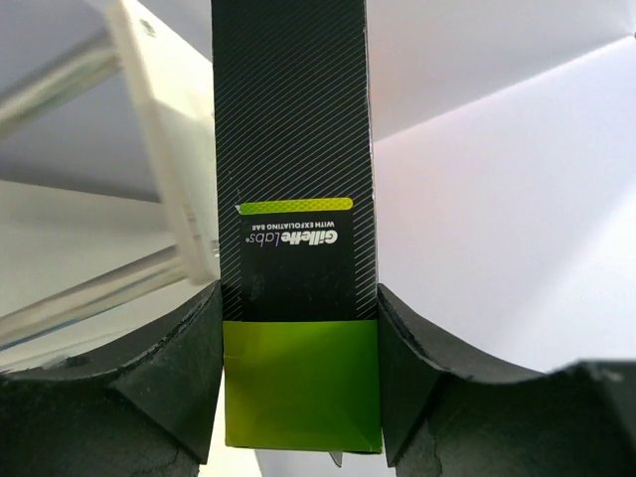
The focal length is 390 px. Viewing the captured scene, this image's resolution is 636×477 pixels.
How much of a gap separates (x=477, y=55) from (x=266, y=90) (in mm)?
565

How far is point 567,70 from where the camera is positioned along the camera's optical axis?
2.382 ft

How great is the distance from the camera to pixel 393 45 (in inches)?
18.63

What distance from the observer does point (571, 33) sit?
2.027 feet

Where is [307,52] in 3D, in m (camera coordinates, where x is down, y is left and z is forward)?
(-0.063, 0.003, 0.129)

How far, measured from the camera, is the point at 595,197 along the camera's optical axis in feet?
2.339

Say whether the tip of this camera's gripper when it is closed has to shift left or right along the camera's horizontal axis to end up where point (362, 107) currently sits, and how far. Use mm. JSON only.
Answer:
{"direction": "right", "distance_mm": 20}

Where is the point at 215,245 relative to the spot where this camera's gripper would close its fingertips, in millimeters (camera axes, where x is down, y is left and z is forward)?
(-15, 58, 95)

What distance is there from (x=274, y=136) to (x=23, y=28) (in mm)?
270

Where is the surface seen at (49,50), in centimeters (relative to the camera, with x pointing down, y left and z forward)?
(-15.0, 20.7, 30.0)

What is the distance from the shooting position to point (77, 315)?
26.9 cm

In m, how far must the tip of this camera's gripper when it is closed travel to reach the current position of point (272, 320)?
0.025

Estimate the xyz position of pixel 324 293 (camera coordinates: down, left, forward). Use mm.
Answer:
(16, -3, 127)

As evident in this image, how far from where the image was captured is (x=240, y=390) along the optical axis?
0.129 meters

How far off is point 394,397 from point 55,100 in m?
0.317

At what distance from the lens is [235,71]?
0.429 feet

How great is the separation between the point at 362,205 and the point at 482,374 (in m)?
0.072

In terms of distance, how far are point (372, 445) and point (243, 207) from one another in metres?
0.087

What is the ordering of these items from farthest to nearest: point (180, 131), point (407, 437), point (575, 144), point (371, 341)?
point (575, 144) > point (180, 131) > point (371, 341) > point (407, 437)

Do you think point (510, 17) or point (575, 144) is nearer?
point (510, 17)

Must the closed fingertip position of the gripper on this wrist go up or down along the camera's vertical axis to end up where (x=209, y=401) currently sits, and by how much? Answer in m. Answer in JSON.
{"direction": "down", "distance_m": 0.030}

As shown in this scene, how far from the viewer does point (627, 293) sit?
2.297ft

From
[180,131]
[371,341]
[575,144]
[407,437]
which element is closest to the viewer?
[407,437]

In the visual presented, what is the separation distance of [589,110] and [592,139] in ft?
0.178

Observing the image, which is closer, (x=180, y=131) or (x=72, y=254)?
(x=180, y=131)

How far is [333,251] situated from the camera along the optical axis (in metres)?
0.127

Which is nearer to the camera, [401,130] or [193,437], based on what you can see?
[193,437]
